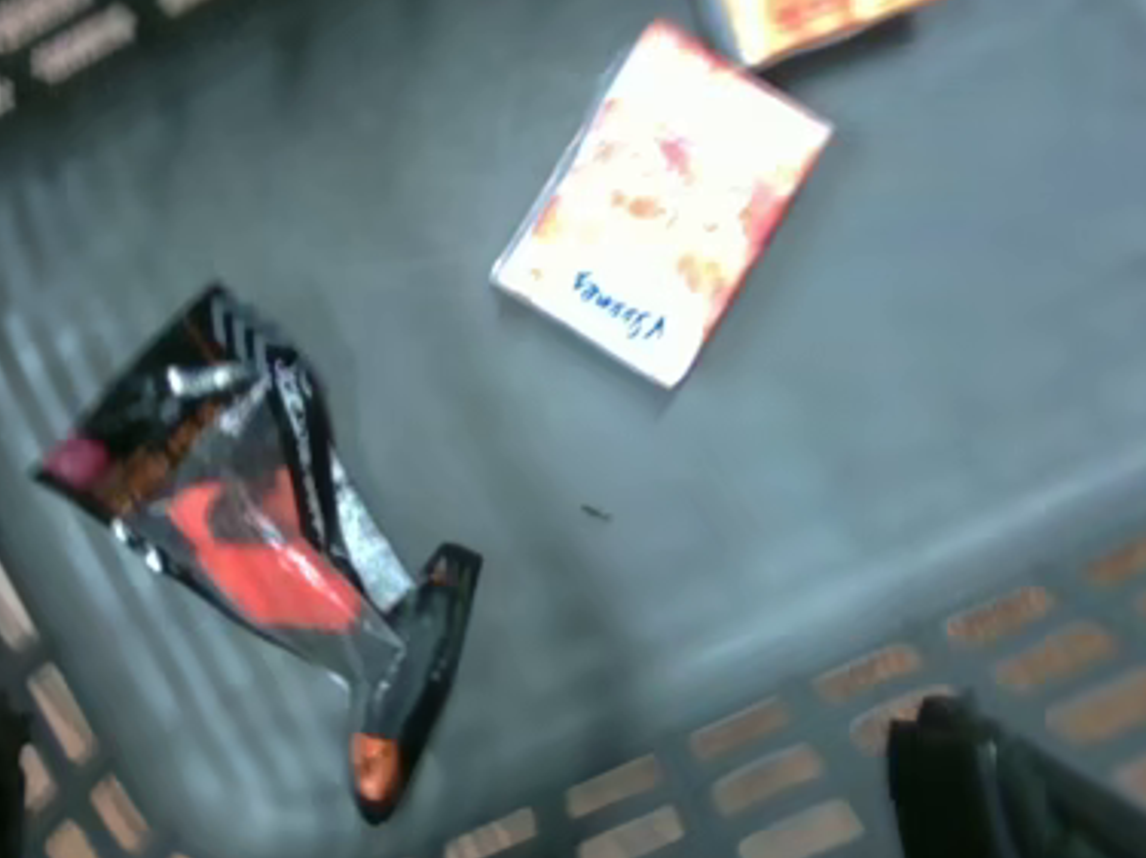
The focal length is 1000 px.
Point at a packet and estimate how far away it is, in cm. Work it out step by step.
Pixel: (197, 462)
Opposite edges: (124, 370), (442, 699)
Size in pixels = √((442 − 124)² + (699 − 370)²) = 458 px
Real size ≈ 12.3 cm
Depth = focal length × real size ÷ size in pixels = 1000 × 12.3 ÷ 458 = 26.9 cm
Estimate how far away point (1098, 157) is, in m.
0.26
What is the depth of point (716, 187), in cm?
24.1
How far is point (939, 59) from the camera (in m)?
0.26
